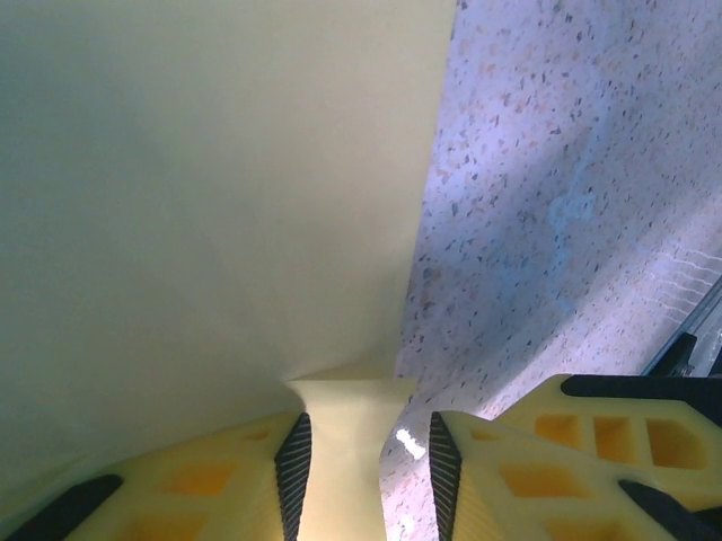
### Is the paper at column 203, row 203 further back in the scene than the point at column 425, row 345?
A. No B. Yes
A. No

### i need the depth for the point at column 184, row 455
A. 10.1 cm B. 21.3 cm C. 6.9 cm D. 14.7 cm
C. 6.9 cm

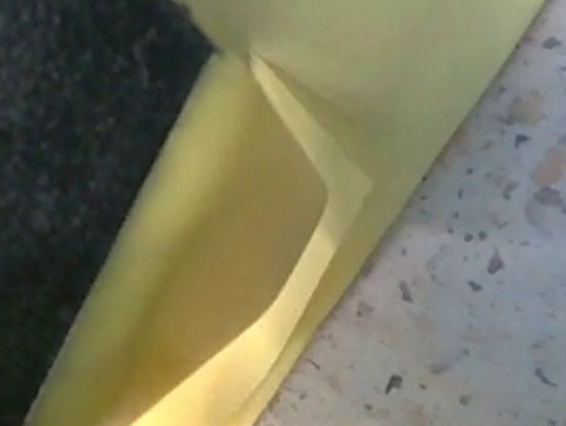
### Is the point at column 378, row 126 further back in the scene than the point at column 249, row 204?
A. No B. Yes
B. Yes

### i need the depth for the point at column 291, row 361
A. 7.6 cm B. 11.0 cm
B. 11.0 cm

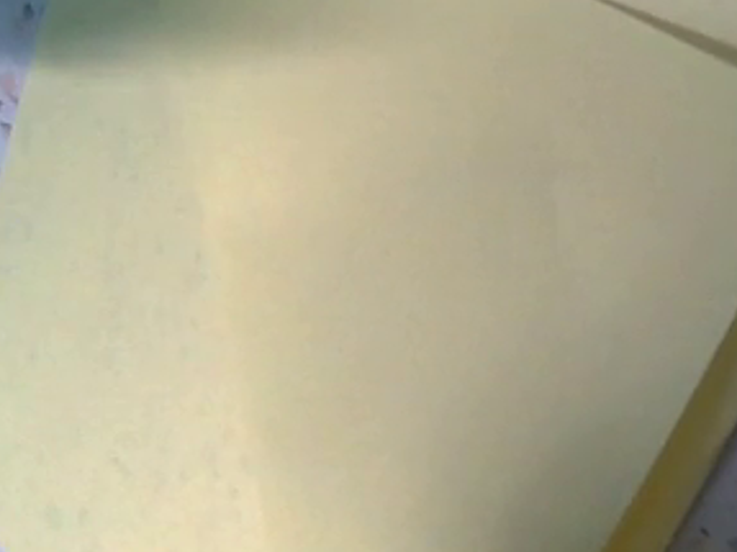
### Is the point at column 96, row 327 further back in the scene than the sheet at column 409, row 368?
A. Yes B. No
A. Yes

### i need the depth for the point at column 602, row 388
A. 4.6 cm B. 28.7 cm C. 8.5 cm D. 15.6 cm
C. 8.5 cm

